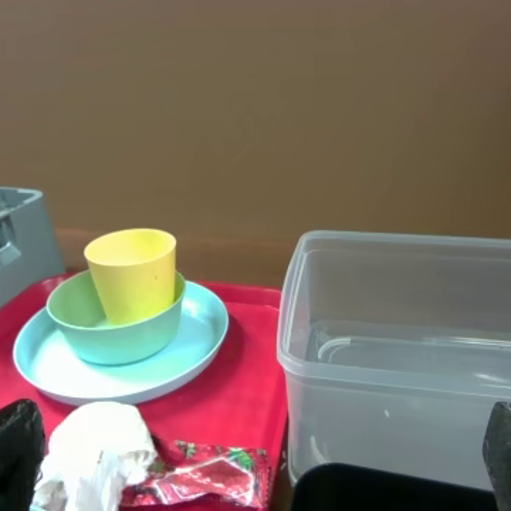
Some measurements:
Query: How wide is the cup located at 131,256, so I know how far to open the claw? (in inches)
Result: Around 2.7 in, I'd say.
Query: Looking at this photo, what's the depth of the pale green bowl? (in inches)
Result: That's 14.2 in.
